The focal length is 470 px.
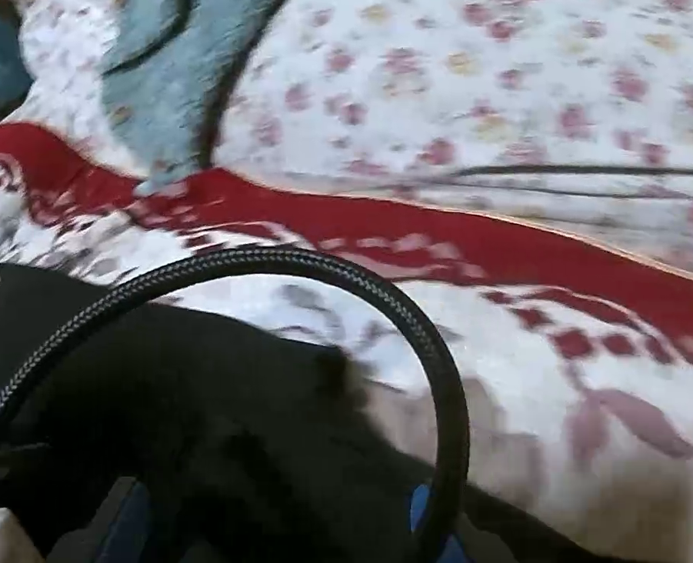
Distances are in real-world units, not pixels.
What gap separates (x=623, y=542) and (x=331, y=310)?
20.7cm

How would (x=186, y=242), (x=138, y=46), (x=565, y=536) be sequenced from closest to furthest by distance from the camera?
(x=565, y=536) < (x=186, y=242) < (x=138, y=46)

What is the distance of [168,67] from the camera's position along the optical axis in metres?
0.500

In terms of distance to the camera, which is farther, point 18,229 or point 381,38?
point 18,229

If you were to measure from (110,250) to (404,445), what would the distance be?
32.4cm

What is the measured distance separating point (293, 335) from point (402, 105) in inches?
9.54

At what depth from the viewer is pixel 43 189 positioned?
1.891 feet

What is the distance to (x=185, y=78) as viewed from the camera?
48.3cm

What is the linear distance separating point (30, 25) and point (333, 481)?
1.036 m

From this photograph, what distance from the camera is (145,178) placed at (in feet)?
1.869

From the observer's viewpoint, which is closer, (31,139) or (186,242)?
(186,242)

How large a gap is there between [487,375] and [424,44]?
302mm

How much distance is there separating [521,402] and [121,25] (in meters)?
0.649

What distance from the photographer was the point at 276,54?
45.8 cm

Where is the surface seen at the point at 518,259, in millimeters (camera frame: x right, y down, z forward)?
(123, -19, 325)

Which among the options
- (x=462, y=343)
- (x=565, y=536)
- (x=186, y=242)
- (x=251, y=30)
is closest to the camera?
(x=565, y=536)

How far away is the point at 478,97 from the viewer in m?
0.366

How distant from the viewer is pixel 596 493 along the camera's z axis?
0.168 meters

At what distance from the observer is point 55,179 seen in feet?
1.942

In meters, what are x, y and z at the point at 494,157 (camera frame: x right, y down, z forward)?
(0.122, -0.103, 0.366)

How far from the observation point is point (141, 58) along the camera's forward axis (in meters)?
0.533

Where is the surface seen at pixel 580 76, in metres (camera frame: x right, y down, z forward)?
(0.191, -0.170, 0.323)

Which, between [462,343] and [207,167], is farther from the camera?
[207,167]
